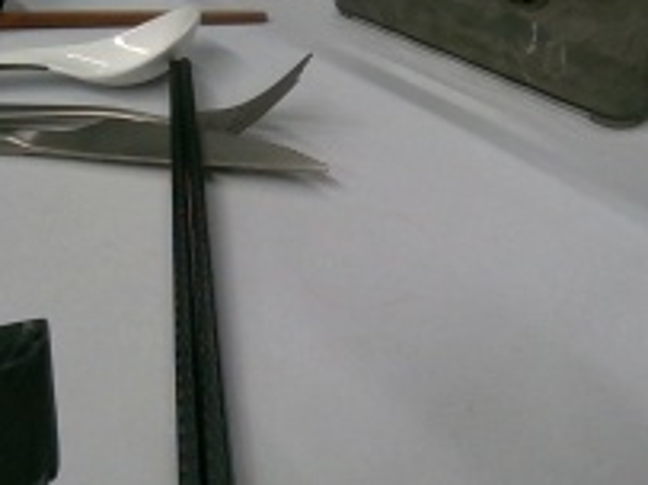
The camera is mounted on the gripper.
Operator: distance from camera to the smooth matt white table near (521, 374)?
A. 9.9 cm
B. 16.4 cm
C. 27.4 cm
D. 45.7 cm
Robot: B
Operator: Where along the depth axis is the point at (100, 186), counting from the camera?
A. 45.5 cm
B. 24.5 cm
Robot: B
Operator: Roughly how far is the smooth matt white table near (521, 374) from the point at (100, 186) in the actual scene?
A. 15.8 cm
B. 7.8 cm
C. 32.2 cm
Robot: A
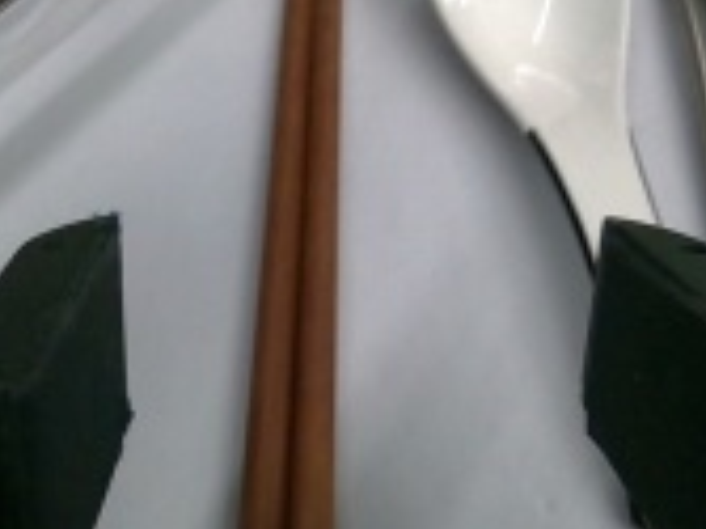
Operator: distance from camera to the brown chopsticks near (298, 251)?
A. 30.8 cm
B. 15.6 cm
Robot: B
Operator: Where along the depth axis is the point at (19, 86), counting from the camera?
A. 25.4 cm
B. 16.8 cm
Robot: B
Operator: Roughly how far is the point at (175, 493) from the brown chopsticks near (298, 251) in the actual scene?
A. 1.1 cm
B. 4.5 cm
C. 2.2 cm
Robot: B
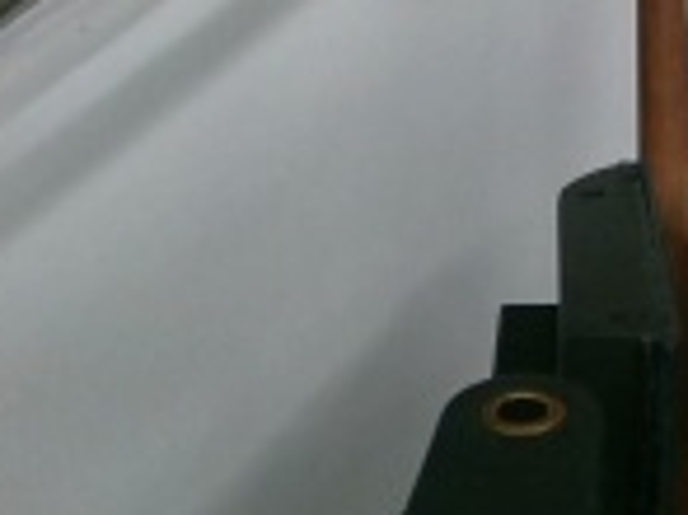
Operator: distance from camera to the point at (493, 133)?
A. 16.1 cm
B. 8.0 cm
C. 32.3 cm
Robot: A
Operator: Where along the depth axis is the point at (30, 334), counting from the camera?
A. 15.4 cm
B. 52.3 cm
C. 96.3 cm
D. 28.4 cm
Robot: A
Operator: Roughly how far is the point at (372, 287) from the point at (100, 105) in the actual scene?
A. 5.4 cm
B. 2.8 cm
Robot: A
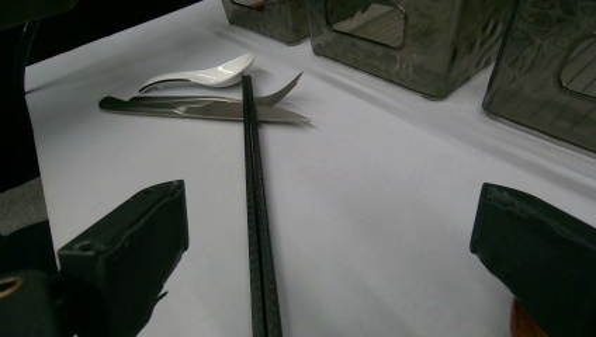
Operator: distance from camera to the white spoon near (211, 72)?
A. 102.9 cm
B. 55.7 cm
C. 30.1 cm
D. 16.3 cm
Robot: C
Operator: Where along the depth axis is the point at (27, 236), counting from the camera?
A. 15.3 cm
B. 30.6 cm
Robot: B
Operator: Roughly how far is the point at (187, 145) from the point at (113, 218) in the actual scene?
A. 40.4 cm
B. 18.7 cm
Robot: B
